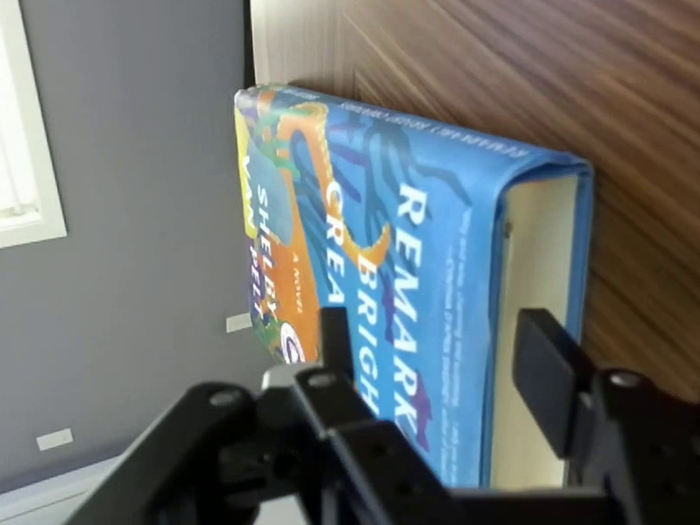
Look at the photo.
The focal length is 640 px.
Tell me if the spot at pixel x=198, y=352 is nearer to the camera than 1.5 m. No
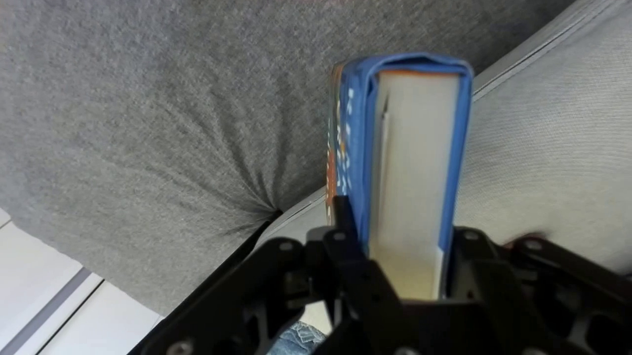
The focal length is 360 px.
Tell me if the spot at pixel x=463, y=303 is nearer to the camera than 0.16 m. Yes
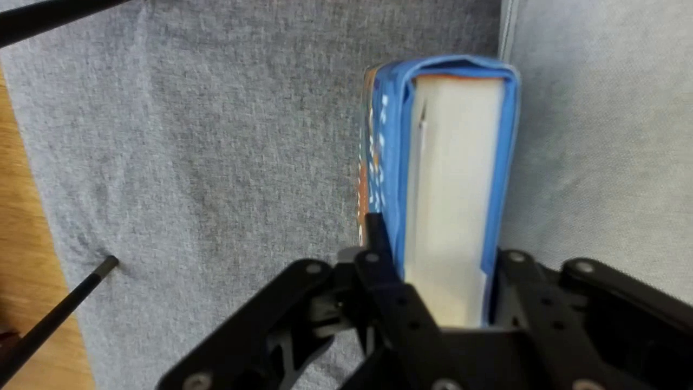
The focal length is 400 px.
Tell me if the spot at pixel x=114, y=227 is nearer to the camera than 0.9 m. Yes
